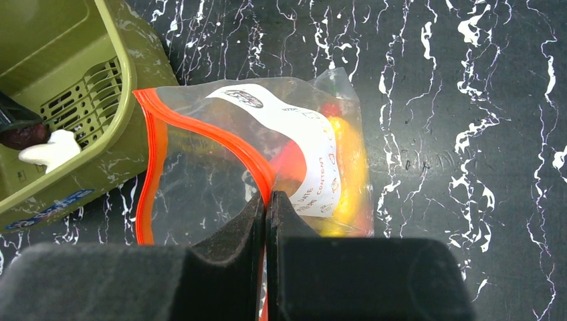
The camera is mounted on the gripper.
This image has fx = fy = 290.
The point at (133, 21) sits 37.7cm from the camera.
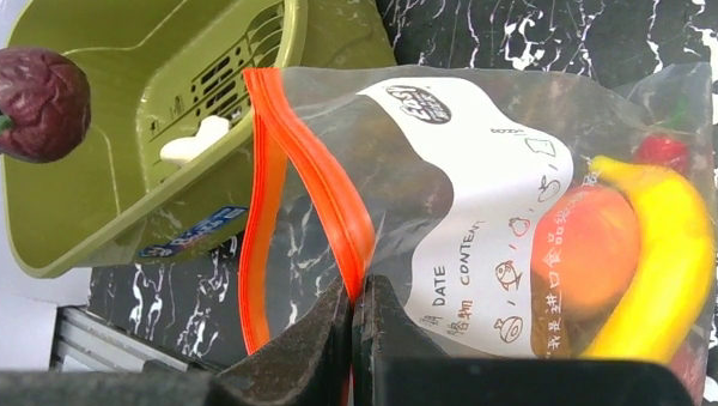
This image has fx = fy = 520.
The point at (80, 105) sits 25.4cm from the camera.
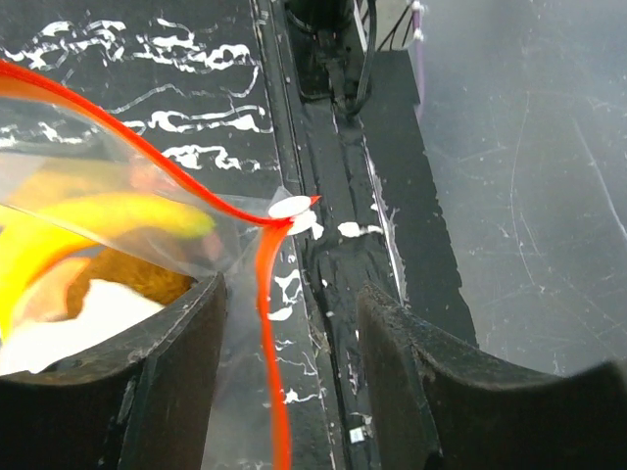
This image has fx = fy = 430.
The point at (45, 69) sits 38.5cm from the camera.
